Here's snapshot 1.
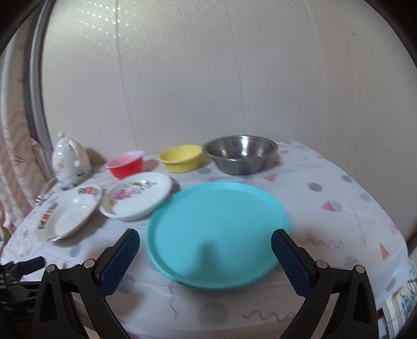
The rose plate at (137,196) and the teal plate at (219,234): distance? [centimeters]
Approx. 19 centimeters.
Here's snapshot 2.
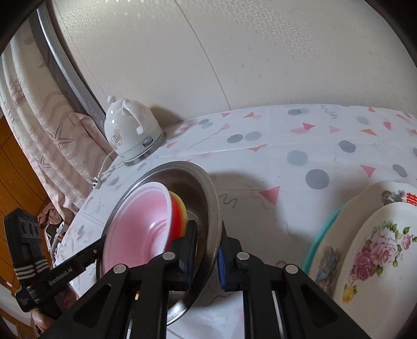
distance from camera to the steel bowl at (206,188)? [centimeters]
Approx. 13 centimeters.
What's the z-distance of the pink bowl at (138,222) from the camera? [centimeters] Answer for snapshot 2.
Approx. 16 centimeters.
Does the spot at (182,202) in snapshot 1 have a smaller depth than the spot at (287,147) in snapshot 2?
No.
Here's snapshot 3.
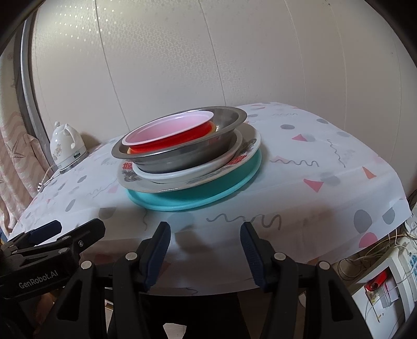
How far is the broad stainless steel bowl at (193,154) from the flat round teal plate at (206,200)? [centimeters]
Approx. 5 centimeters.
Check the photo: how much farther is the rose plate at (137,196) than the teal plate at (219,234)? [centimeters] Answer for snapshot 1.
Approx. 10 centimeters.
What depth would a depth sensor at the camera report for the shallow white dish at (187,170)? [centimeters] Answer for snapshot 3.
Approx. 15 centimeters.
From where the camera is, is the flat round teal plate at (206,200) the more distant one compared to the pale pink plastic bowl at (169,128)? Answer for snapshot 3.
No.
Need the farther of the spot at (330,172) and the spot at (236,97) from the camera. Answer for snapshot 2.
The spot at (236,97).
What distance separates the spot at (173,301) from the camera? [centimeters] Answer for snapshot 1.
Approx. 13 centimeters.
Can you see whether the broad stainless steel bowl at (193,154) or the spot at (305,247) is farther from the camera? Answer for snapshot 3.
The broad stainless steel bowl at (193,154).
